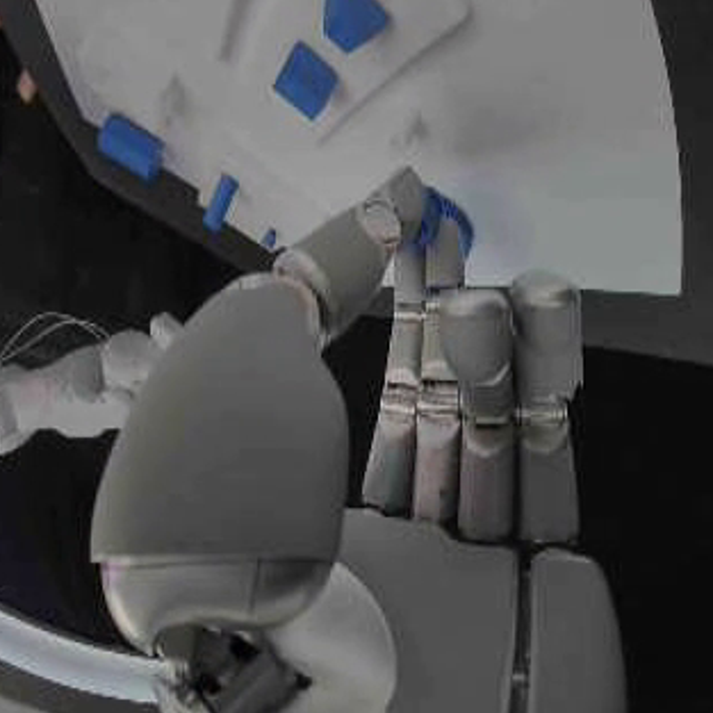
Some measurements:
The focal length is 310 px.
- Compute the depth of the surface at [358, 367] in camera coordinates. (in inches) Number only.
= 34.9
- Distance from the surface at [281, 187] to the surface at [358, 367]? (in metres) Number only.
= 0.679
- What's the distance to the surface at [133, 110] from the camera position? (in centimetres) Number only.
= 18.9
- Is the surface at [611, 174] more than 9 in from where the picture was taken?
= Nope
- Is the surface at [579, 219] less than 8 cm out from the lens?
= Nope
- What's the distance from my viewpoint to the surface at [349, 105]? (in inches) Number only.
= 4.9
